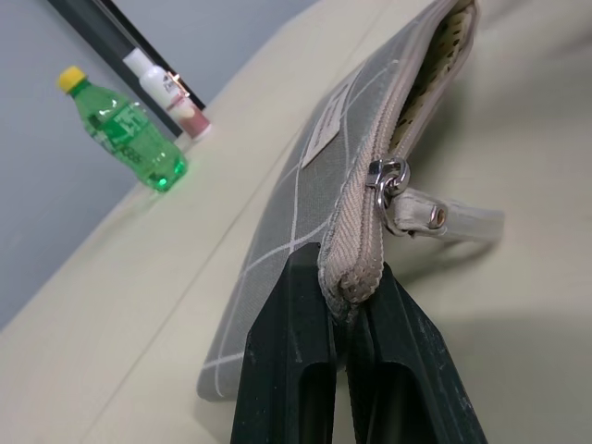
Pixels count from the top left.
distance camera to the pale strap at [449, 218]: 9.3 centimeters
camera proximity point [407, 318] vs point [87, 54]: Point [407, 318]
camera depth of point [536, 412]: 8.2 centimeters
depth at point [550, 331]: 9.1 centimeters
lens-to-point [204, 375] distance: 15.4 centimeters
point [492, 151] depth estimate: 14.8 centimeters
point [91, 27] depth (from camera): 81.2 centimeters
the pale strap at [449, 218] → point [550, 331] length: 3.8 centimeters
